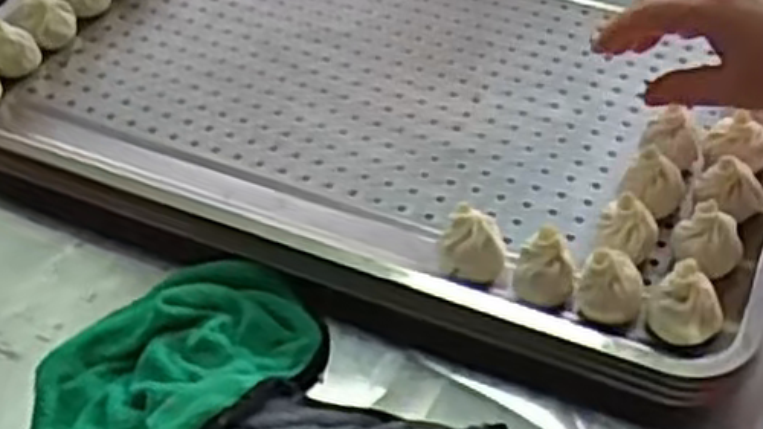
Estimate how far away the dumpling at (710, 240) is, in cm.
59.8
